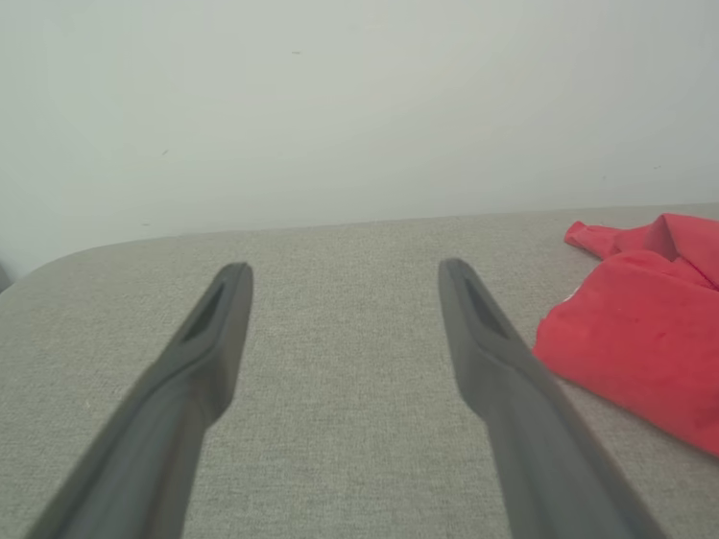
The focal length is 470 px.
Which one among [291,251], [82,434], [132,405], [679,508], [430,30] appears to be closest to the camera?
[132,405]

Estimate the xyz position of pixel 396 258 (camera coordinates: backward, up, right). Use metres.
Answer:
(-0.416, 0.011, 0.033)

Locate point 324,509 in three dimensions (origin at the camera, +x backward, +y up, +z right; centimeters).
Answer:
(-22.6, -11.2, -1.6)

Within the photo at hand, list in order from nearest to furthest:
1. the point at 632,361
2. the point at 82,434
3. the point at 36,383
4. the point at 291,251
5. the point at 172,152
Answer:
the point at 632,361 < the point at 82,434 < the point at 36,383 < the point at 291,251 < the point at 172,152

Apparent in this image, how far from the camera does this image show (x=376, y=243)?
0.45 m

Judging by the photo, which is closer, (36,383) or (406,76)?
(36,383)

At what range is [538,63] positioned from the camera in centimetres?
57.7

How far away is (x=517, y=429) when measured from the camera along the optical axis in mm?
67

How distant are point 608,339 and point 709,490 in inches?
3.17

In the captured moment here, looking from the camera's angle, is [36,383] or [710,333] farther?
[36,383]

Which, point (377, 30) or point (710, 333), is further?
point (377, 30)

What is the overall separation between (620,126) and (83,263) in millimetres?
680

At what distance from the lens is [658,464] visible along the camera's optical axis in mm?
225

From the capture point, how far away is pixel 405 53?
57.7cm

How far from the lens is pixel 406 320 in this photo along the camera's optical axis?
1.094 feet

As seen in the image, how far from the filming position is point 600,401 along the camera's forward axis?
0.26 meters

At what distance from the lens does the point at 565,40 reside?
22.10 inches

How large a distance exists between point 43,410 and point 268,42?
478 mm

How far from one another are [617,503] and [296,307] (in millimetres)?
315

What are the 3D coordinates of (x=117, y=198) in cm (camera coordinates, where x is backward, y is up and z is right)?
(-70.4, 10.9, -36.7)

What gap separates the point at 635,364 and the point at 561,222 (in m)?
0.24

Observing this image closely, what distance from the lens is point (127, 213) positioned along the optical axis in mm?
716

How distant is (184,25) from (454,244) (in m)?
0.44
